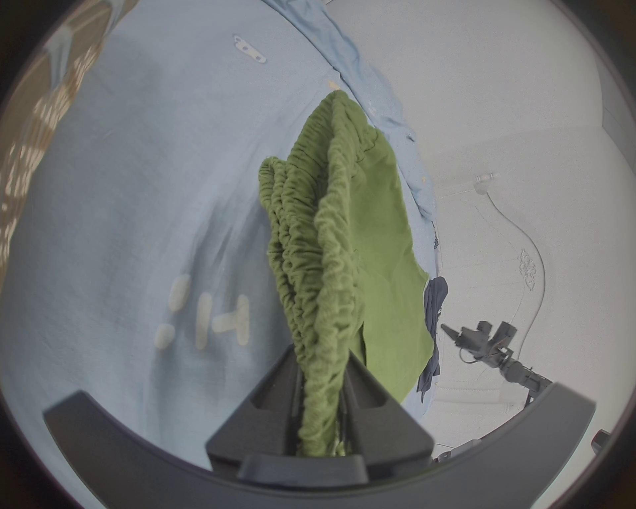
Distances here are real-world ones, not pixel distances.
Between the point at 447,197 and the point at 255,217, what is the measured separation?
1397mm

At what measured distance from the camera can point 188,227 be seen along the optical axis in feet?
0.234

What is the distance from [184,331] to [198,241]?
0.143 feet

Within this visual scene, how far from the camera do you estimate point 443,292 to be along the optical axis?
60.2 cm

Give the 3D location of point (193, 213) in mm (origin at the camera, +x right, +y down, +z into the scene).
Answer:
(-63, -21, 74)

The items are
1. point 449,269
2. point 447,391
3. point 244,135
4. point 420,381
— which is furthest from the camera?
point 449,269

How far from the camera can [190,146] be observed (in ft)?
0.238

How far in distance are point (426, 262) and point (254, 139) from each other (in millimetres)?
730

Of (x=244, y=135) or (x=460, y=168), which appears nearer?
(x=244, y=135)

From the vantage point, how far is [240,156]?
98mm

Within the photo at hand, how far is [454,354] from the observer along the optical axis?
2.199 feet

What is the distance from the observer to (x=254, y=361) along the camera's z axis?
8.8cm

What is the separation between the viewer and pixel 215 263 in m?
0.081

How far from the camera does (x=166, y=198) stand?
2.50 inches

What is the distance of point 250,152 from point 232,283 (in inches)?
3.43

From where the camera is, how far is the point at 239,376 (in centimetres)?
7.9

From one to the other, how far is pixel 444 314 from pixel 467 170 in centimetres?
115.4

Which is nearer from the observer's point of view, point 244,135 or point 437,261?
point 244,135

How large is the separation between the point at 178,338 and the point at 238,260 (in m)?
0.050

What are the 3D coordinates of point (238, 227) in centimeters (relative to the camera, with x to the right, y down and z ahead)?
(-4.6, -1.6, 9.4)

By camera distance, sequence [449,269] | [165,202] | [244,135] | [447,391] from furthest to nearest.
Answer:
[449,269]
[447,391]
[244,135]
[165,202]

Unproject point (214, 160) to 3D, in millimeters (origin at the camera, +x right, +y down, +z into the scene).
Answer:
(-61, -55, 84)

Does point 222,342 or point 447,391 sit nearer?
point 222,342
